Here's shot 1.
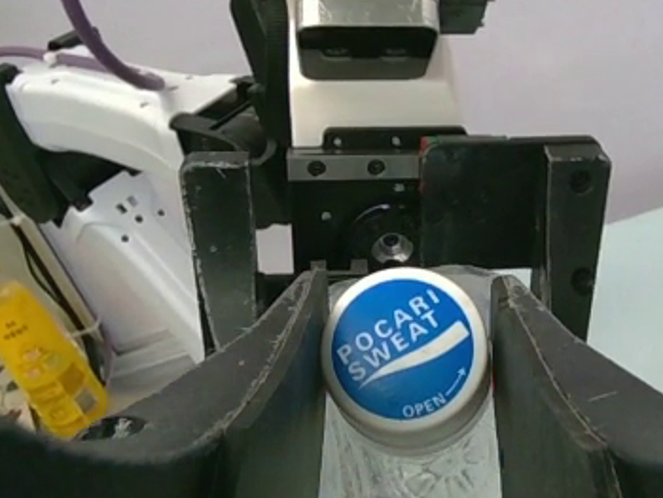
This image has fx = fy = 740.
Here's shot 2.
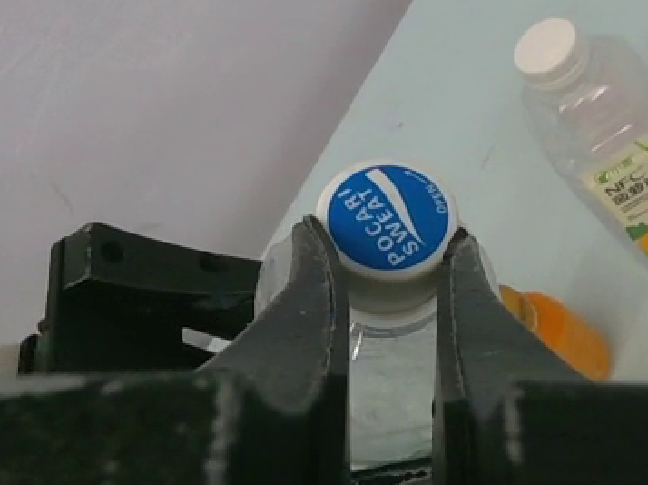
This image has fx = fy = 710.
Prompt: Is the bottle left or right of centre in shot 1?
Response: left

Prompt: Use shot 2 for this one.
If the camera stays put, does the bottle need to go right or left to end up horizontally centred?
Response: left

